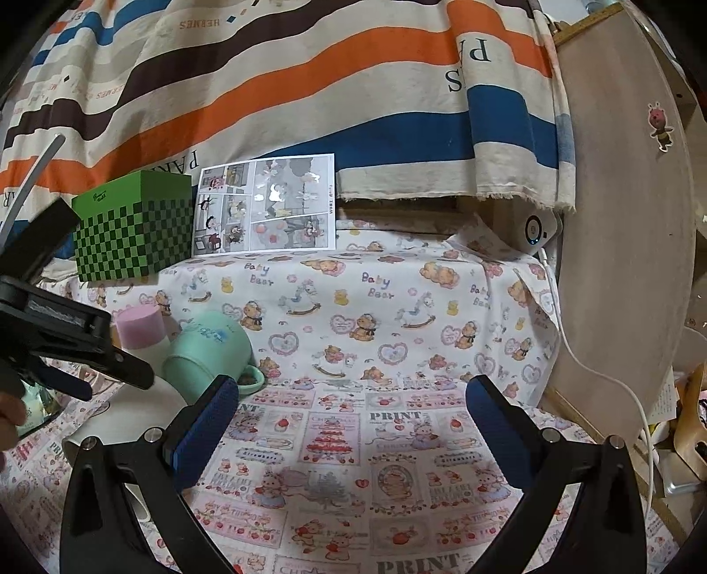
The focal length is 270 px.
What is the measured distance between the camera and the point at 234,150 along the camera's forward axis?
0.368 metres

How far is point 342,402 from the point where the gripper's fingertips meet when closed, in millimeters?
176

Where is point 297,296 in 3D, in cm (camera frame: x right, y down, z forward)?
(-6.1, -0.1, 29.6)

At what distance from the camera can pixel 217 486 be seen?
6.29 inches

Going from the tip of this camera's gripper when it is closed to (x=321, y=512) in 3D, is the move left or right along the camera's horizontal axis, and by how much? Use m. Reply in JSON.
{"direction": "left", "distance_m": 0.024}

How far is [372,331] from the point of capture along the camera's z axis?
1.030 ft

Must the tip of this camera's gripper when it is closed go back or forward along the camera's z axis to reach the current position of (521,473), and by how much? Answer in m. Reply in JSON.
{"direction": "back", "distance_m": 0.072}

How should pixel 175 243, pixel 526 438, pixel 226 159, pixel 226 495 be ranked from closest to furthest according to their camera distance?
1. pixel 526 438
2. pixel 226 495
3. pixel 175 243
4. pixel 226 159

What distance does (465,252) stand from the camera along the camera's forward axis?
0.328 m

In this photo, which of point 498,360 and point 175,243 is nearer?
point 498,360

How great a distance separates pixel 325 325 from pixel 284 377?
0.091m

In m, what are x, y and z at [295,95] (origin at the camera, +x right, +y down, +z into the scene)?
(-0.090, -0.319, 0.335)

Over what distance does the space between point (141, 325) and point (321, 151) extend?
1.163ft

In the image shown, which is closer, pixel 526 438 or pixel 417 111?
pixel 526 438

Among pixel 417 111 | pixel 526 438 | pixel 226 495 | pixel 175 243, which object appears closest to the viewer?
pixel 526 438

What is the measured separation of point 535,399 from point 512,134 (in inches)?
13.85

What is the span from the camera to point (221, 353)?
0.831 feet

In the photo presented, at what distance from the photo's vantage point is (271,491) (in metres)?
0.165

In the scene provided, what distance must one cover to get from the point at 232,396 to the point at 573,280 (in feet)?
1.228

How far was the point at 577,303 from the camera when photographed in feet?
0.831

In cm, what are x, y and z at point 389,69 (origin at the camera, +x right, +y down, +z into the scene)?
(4.6, -28.5, 24.7)

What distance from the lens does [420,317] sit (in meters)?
0.306

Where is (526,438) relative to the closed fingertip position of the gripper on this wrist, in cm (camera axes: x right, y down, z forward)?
(5.2, 0.6, -6.7)

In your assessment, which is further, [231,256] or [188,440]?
[231,256]

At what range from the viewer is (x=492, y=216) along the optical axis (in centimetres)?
39.0

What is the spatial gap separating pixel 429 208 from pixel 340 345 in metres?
0.266

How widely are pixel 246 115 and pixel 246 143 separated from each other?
49mm
